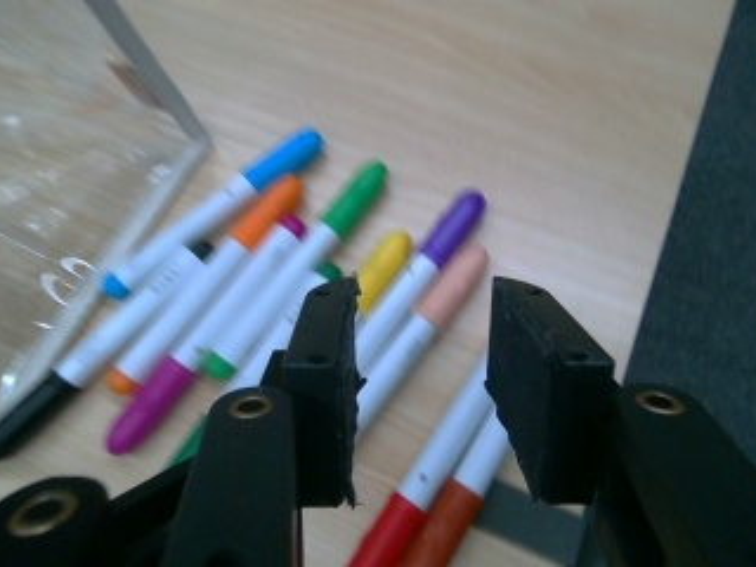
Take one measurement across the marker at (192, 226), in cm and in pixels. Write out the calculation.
True size ~ 13.5 cm
Edge pixels: (104, 291), (320, 134)
Size in the image = sqrt((320 - 104)**2 + (291 - 134)**2) = 267 px
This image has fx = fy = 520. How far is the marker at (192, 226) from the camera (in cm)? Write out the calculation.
Distance from the camera = focal length * true size / size in the image = 520 * 13.5 / 267 = 26.3 cm
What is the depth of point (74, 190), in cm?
28.7
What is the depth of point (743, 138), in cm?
107.5
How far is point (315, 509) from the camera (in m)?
0.223
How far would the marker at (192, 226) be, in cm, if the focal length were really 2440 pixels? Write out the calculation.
Distance from the camera = focal length * true size / size in the image = 2440 * 13.5 / 267 = 123.4 cm
